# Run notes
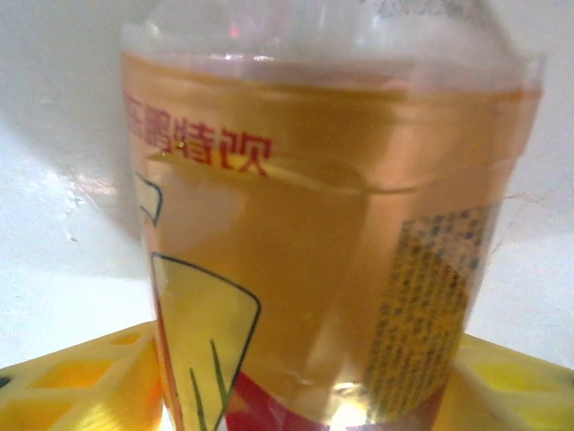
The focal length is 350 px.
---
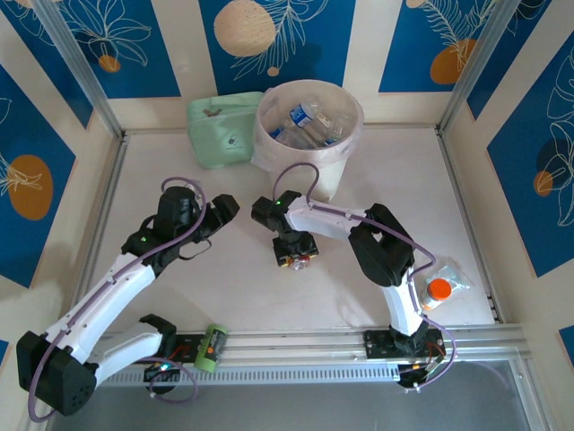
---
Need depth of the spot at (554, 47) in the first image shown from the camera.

86 millimetres.

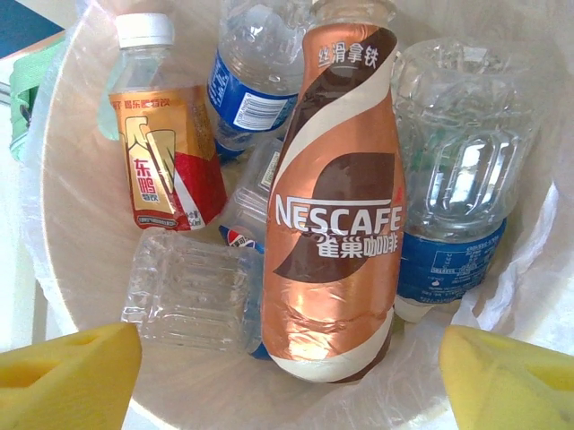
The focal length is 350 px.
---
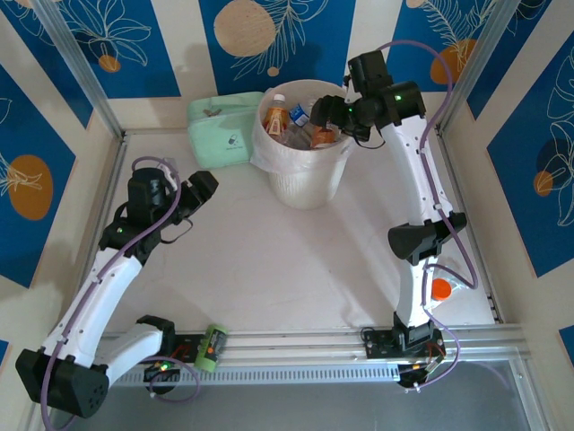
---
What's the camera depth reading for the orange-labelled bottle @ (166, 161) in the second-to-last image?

213 millimetres.

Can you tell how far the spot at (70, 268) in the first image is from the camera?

100 millimetres.

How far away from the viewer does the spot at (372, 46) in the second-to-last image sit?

121 millimetres.

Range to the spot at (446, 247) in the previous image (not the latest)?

154 millimetres.

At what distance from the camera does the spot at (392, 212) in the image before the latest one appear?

129 millimetres.

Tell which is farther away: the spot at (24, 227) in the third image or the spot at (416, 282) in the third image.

The spot at (24, 227) in the third image.

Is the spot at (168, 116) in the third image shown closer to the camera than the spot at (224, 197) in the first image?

No.

